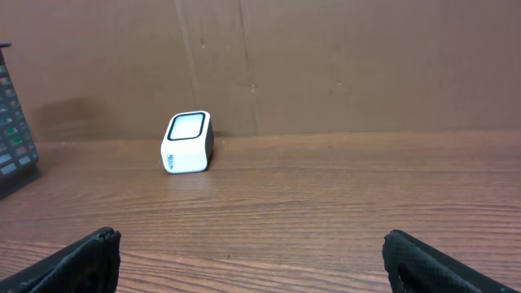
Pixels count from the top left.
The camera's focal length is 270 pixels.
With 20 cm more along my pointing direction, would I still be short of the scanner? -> yes
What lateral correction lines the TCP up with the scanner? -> Something like 13.9 cm to the left.
